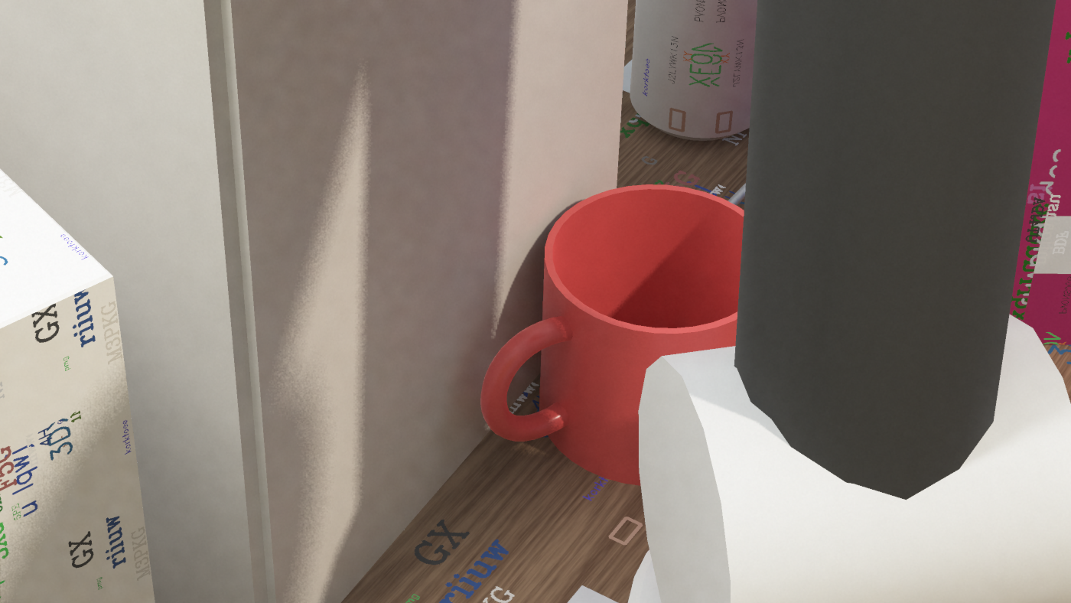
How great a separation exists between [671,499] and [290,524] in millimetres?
131

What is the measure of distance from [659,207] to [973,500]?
240 mm

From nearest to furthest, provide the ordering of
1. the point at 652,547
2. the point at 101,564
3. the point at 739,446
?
the point at 101,564 < the point at 739,446 < the point at 652,547

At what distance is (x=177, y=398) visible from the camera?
0.72 m

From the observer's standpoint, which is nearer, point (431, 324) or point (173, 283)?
point (173, 283)

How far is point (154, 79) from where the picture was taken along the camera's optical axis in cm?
63.9

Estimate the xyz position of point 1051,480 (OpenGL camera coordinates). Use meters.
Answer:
(0.160, -0.056, -0.696)

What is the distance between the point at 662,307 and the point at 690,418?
22.9cm

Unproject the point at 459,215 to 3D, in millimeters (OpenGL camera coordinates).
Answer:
(-27, 31, -797)

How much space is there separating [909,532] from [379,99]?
0.21 m

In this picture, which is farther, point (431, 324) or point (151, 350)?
point (431, 324)

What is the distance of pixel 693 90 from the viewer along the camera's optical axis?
1.02 m

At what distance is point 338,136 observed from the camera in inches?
27.46

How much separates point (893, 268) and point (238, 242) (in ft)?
0.64

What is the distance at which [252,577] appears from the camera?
76.1 cm

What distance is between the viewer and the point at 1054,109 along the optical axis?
2.828ft

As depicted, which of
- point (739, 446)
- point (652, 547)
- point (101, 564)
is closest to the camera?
point (101, 564)

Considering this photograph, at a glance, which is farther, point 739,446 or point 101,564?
point 739,446

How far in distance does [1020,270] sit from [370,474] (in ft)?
0.94

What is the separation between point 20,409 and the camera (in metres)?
0.53

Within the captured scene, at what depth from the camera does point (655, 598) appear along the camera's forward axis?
784mm

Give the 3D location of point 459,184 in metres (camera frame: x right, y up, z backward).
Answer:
(-0.027, 0.041, -0.788)

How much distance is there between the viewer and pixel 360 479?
2.631 ft
